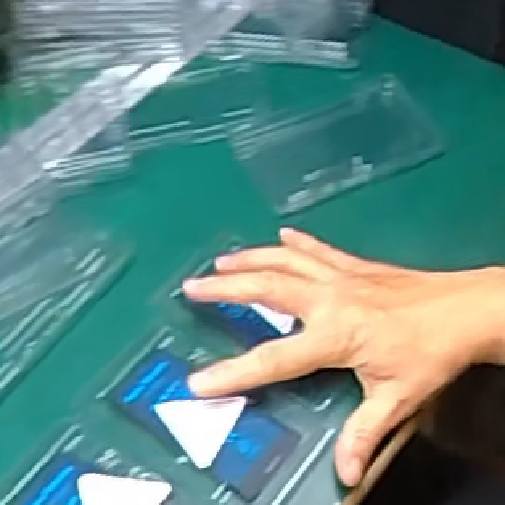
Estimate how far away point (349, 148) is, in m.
0.640
